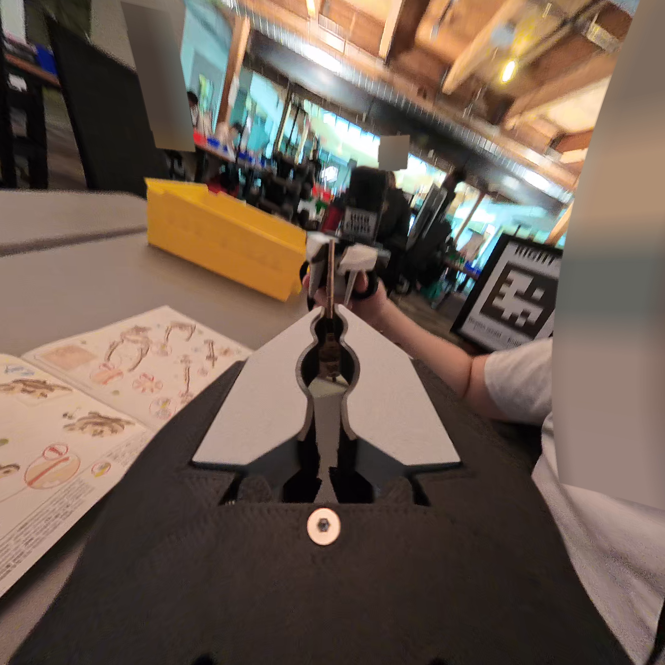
the surface at (148, 470) distance from viewpoint	2.5 inches
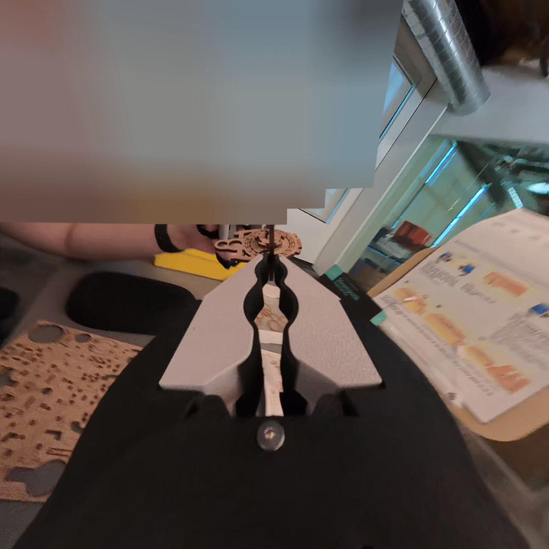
the surface at (467, 64) distance from viewpoint	90.0 inches
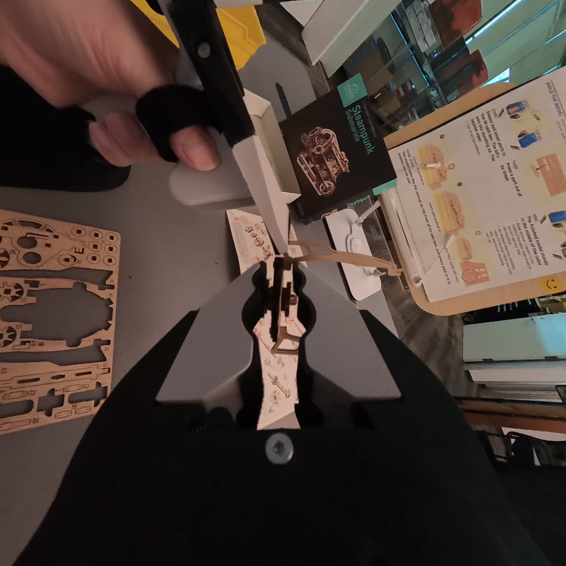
the surface at (545, 269) distance from viewpoint	14.2 inches
